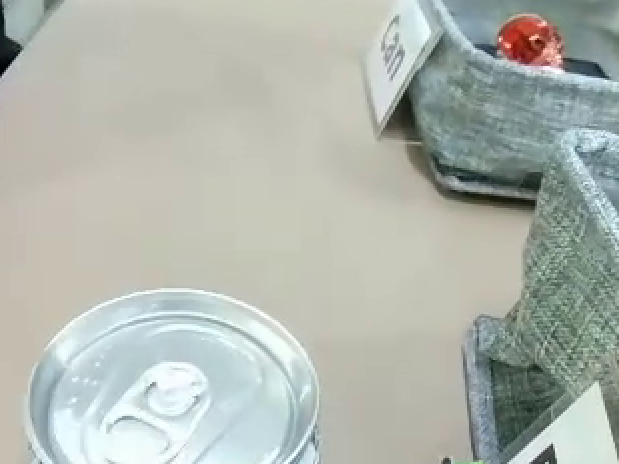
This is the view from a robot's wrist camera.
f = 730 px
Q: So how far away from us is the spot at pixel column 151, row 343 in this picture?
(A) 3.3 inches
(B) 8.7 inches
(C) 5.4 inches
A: C
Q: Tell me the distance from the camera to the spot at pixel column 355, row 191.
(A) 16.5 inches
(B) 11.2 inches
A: A
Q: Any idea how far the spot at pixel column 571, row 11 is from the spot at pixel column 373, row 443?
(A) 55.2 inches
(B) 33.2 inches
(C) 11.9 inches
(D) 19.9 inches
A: D
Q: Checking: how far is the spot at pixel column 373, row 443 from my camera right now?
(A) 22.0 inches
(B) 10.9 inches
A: B
